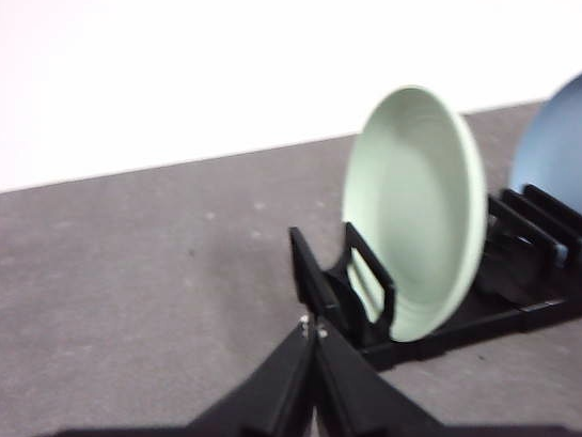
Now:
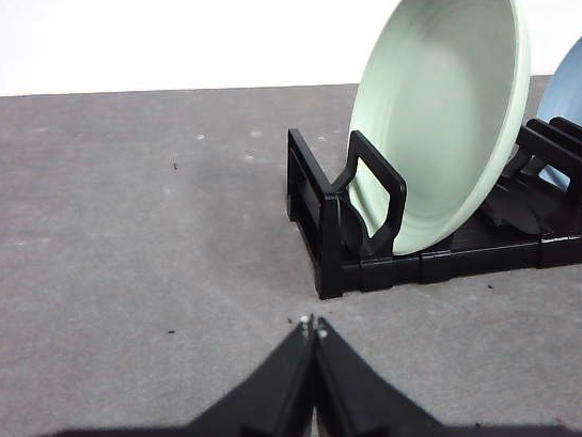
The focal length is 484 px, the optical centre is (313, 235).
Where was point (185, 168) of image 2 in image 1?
[200, 253]
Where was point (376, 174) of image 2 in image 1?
[369, 265]
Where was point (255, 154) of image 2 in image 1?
[262, 230]
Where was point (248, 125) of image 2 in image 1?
[252, 197]
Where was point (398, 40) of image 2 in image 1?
[376, 138]
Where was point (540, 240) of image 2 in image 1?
[523, 310]
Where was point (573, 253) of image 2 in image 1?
[554, 316]
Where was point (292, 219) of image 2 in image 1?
[301, 301]
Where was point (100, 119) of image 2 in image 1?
[118, 205]
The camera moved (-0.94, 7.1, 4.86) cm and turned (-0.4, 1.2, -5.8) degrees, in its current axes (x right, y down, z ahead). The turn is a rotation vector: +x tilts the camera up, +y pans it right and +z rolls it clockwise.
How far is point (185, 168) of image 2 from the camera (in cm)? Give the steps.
In image 1: (200, 253)
Lens distortion: small
Without the rotation = (200, 253) rotated by (0.4, -1.2, 5.8) degrees = (188, 238)
Shift in y = 238 - 168 = 70 px
Pixels from centre = 238 - 235 = 3 px
Depth = (focal length × move down - pixels from centre × move ahead) / shift = (484 × 7.1 - 3 × 4.86) / 70 = (3436.4 - 14.58) / 70 = 3421.82 / 70 = 48.9 cm
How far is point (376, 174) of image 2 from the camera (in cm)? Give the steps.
In image 1: (369, 265)
Lens distortion: small
Without the rotation = (369, 265) rotated by (0.4, -1.2, 5.8) degrees = (356, 267)
Shift in y = 267 - 174 = 93 px
Pixels from centre = 267 - 235 = 32 px
Depth = (focal length × move down - pixels from centre × move ahead) / shift = (484 × 7.1 - 32 × 4.86) / 93 = (3436.4 - 155.52) / 93 = 3280.88 / 93 = 35.3 cm
